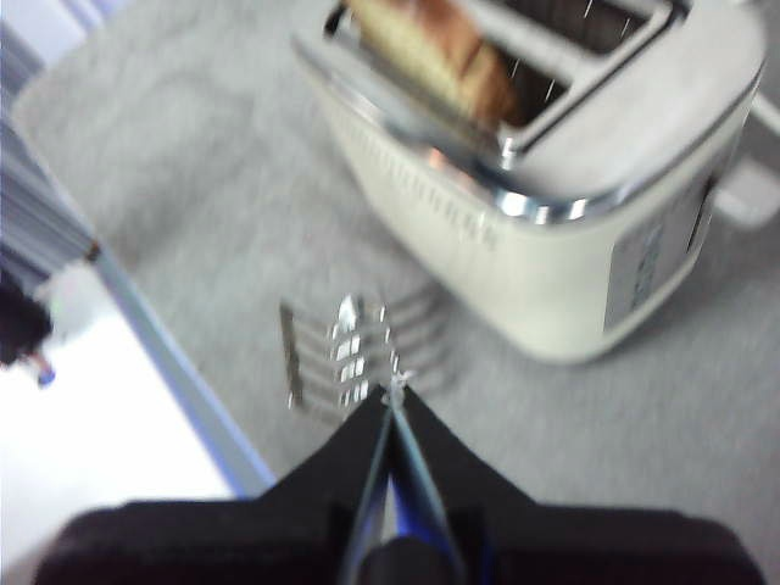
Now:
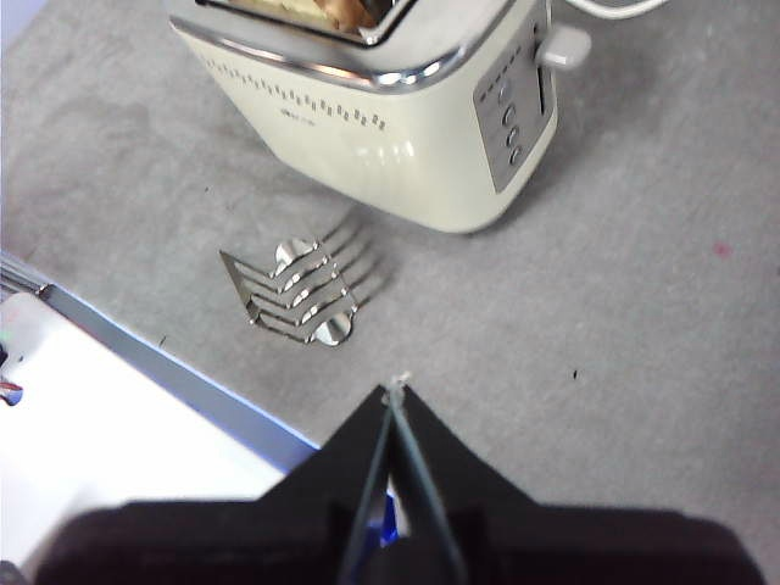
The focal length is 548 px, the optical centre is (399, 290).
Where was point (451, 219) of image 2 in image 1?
[542, 342]
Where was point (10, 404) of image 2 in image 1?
[40, 382]
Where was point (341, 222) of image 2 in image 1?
[417, 294]
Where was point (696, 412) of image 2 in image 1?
out of view
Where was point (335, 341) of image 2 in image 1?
hidden
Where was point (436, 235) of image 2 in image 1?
[519, 345]
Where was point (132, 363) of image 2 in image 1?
[165, 379]
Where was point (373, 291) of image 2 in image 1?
[431, 388]
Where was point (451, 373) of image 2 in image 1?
hidden
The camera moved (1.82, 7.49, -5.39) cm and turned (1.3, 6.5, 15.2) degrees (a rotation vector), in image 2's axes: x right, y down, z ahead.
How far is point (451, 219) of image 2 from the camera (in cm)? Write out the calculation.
In image 1: (542, 342)
Lens distortion: small
Corrected for the turn = (542, 342) rotated by (-1.3, -6.5, -15.2) degrees = (488, 323)
Disparity in y = 323 − 219 = 104 px
Pixels from centre = 323 − 290 = 33 px
Depth = (focal length × move down − pixels from centre × move ahead) ÷ disparity = (548 × 7.49 − 33 × (-5.39)) ÷ 104 = (4104.52 − (-177.87)) ÷ 104 = 4282.39 ÷ 104 = 41.2 cm
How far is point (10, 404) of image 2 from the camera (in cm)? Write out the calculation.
In image 1: (40, 382)
Lens distortion: small
Corrected for the turn = (40, 382) rotated by (-1.3, -6.5, -15.2) degrees = (-15, 511)
Disparity in y = 511 − 404 = 107 px
Pixels from centre = 511 − 290 = 221 px
Depth = (focal length × move down − pixels from centre × move ahead) ÷ disparity = (548 × 7.49 − 221 × (-5.39)) ÷ 107 = (4104.52 − (-1191.19)) ÷ 107 = 5295.71 ÷ 107 = 49.5 cm
